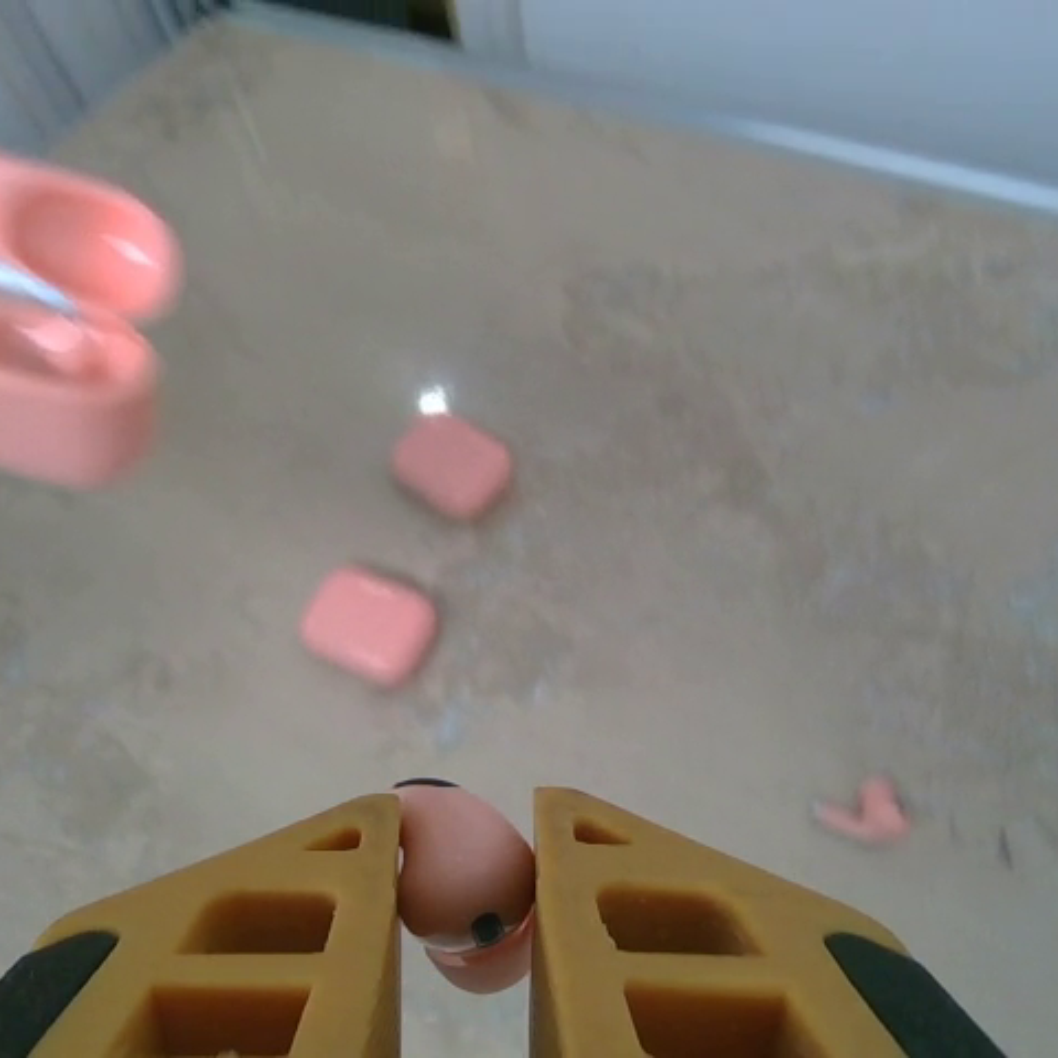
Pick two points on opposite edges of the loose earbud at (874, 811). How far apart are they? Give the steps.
Physical size ≈ 2.8 cm
Edge pixels: (834, 832), (899, 800)
Size in the image = √((899 - 834)² + (832 - 800)²) = 72 px
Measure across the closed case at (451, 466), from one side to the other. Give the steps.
Physical size ≈ 4.6 cm
Edge pixels: (426, 501), (480, 427)
Size in the image = √((480 - 426)² + (501 - 427)²) = 92 px
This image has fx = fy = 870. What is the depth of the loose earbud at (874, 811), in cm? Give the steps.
Distance from the camera = focal length × physical size / size in the image = 870 × 2.8 / 72 = 33.8 cm
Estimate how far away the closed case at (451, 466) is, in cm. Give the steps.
Distance from the camera = focal length × physical size / size in the image = 870 × 4.6 / 92 = 43.5 cm
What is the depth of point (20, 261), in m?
0.144
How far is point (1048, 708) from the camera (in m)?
0.338
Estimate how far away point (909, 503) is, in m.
0.393
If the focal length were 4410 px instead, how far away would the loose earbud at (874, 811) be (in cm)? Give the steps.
Distance from the camera = focal length × physical size / size in the image = 4410 × 2.8 / 72 = 171.5 cm
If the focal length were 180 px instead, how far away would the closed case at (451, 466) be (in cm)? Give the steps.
Distance from the camera = focal length × physical size / size in the image = 180 × 4.6 / 92 = 9.0 cm
